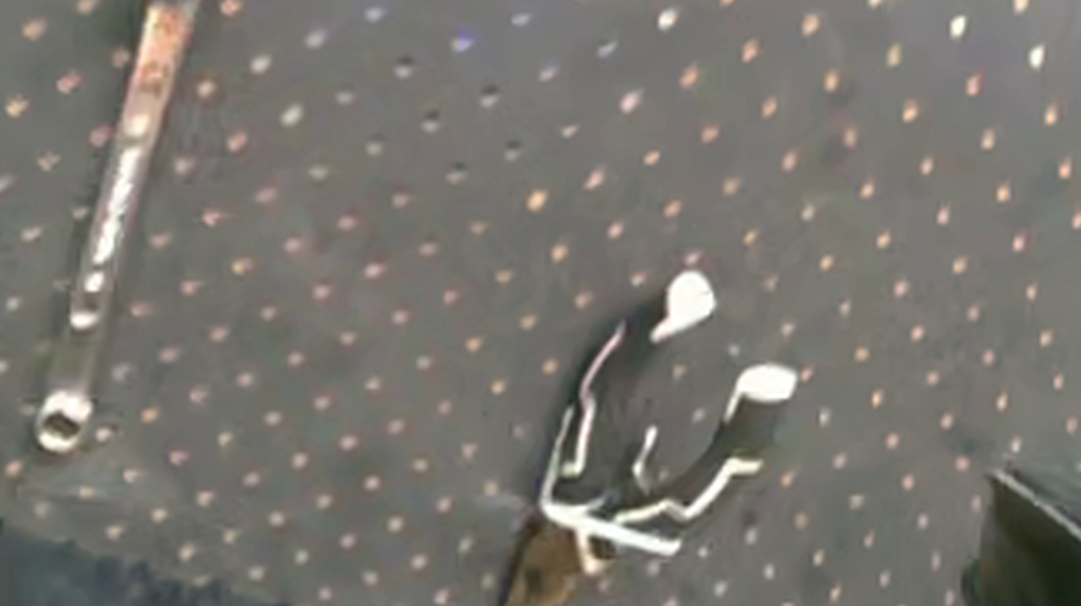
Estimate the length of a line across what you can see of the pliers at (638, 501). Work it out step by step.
Physical size ≈ 5.2 cm
Opposite edges: (559, 422), (682, 545)
Size in pixels = √((682 − 559)² + (545 − 422)²) = 174 px
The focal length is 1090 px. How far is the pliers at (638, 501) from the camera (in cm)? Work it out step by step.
Depth = focal length × physical size / size in pixels = 1090 × 5.2 / 174 = 32.6 cm
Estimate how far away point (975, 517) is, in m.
0.365
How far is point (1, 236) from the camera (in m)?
0.336
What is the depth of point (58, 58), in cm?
31.3
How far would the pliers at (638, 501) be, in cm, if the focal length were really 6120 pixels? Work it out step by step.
Depth = focal length × physical size / size in pixels = 6120 × 5.2 / 174 = 182.9 cm
